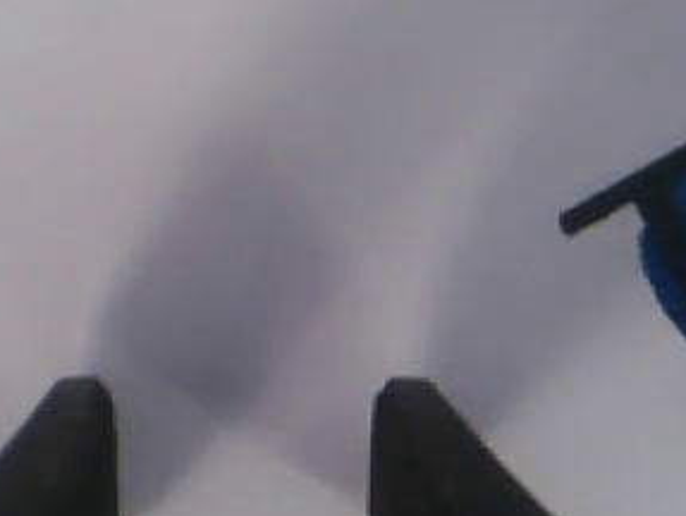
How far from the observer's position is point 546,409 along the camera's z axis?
0.420 feet

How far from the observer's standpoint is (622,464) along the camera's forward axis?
13.1 centimetres

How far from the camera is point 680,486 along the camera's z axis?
0.434 feet

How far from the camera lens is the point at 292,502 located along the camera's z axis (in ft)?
0.411

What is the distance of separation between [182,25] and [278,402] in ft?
0.131

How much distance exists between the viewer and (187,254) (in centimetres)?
11.8

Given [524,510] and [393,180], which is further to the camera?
[393,180]

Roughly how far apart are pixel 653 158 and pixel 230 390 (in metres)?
0.050

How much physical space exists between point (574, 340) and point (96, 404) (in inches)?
1.98

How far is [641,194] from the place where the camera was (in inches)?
4.93

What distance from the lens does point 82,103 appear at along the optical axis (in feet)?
0.372

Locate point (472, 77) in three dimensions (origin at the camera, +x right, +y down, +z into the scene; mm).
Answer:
(13, -18, 120)

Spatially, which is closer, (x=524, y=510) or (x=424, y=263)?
(x=524, y=510)

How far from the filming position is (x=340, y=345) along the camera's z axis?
0.403 feet

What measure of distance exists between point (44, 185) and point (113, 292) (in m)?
0.013

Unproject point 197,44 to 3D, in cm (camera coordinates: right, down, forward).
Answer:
(-1.4, -2.1, 11.4)

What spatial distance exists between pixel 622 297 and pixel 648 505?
23mm

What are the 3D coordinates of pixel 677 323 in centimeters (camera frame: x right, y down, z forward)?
(3.4, 0.7, 12.8)

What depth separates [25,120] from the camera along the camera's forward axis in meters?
0.113

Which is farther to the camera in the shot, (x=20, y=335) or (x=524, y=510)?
(x=20, y=335)
